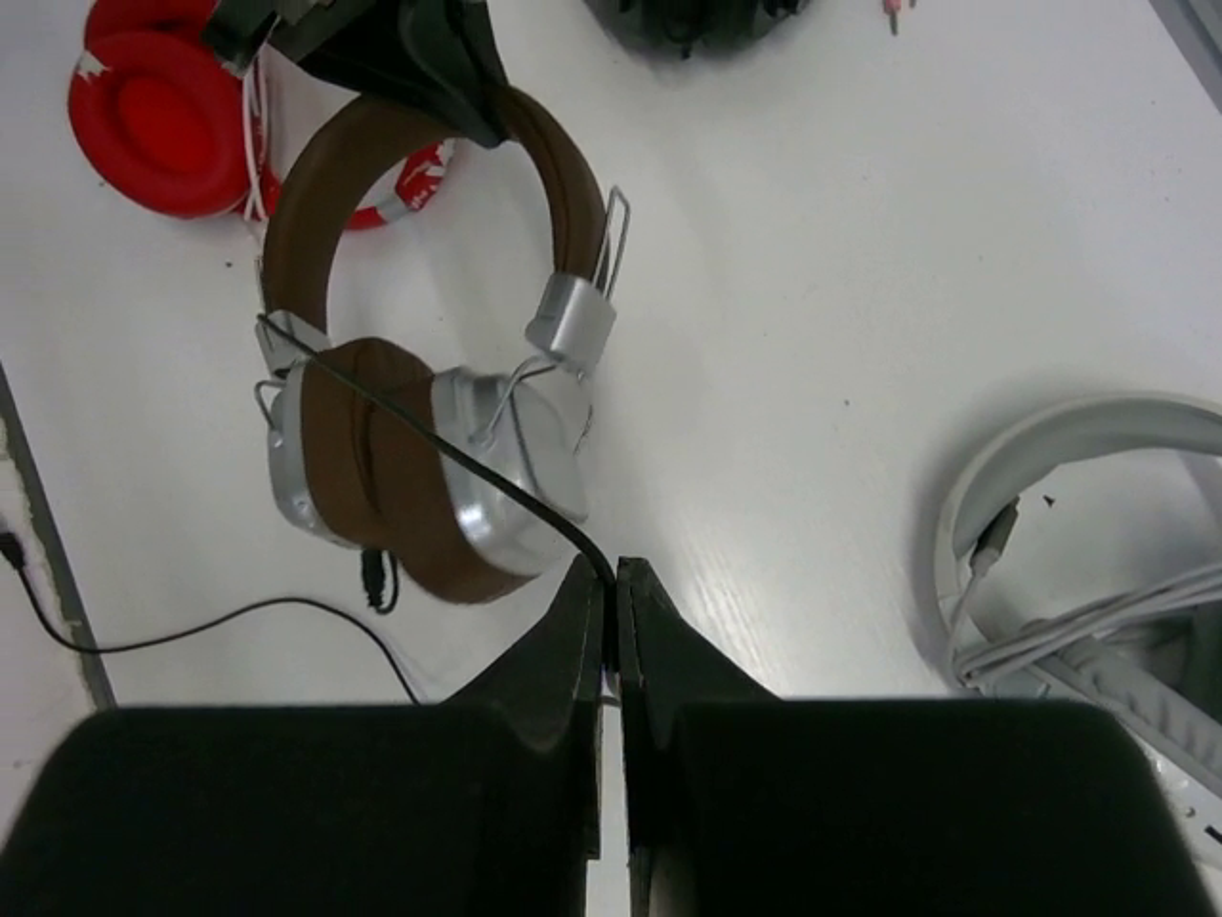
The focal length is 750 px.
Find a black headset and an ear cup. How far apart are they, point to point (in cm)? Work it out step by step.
Black headset: at (673, 33), depth: about 38.9 cm
Ear cup: at (155, 109), depth: about 37.8 cm
Difference across the image: about 26.8 cm
Depth difference = 38.9 - 37.8 = 1.1 cm
Total distance = sqrt(difference across the image^2 + depth difference^2) = sqrt(26.8^2 + 1.1^2) = 26.8 cm
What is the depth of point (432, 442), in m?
0.219
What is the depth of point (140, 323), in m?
0.425
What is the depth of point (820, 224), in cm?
42.1
